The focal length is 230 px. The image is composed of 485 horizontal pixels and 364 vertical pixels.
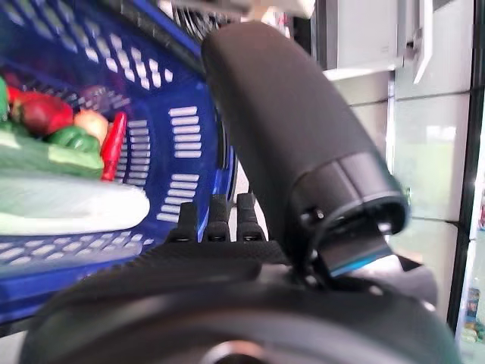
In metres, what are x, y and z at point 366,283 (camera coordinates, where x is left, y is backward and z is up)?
(-0.029, -0.053, -0.024)

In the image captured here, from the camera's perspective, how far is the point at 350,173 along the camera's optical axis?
4.9 centimetres

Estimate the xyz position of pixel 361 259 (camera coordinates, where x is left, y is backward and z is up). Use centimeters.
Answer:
(-2.7, -5.2, -1.8)

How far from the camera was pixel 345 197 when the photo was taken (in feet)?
0.157

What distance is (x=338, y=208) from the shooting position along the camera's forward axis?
1.87 inches

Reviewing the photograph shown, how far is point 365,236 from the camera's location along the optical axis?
0.053 metres

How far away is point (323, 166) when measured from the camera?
5.1 centimetres

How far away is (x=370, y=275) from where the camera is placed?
0.053 meters

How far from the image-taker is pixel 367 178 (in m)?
0.048

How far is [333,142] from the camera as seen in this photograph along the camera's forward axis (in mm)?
53

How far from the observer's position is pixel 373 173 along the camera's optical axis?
1.91 inches
